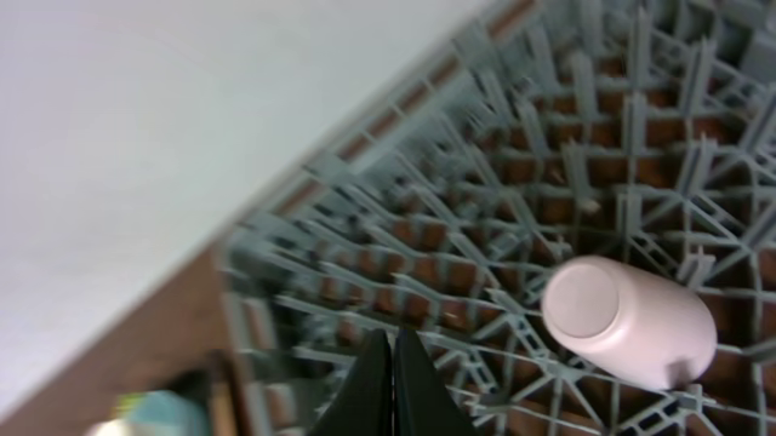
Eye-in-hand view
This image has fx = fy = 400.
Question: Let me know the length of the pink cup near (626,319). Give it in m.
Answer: 0.11 m

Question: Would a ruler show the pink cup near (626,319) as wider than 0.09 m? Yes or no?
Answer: No

